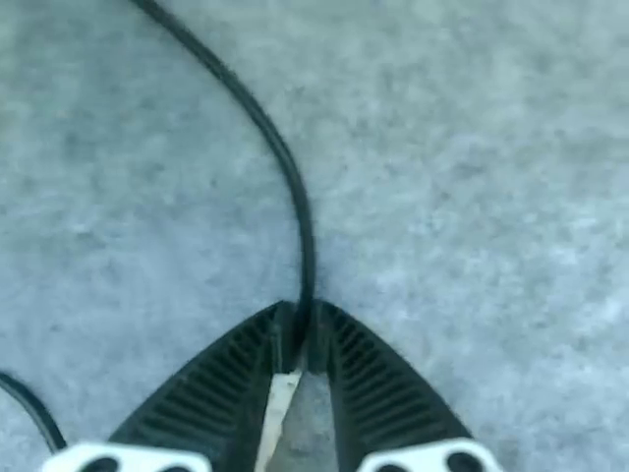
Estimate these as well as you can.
farther object (the surface at (x=112, y=446) | the surface at (x=219, y=362)): the surface at (x=219, y=362)
the surface at (x=380, y=384) depth: 9.7 centimeters
measured depth of the surface at (x=128, y=443): 7.9 centimeters
the surface at (x=167, y=452) camera depth: 7.7 centimeters
real distance the surface at (x=128, y=443) to the surface at (x=112, y=446): 0.3 centimeters
camera range to the surface at (x=236, y=397): 9.2 centimeters
lens-to-surface at (x=381, y=386) distance: 9.7 centimeters
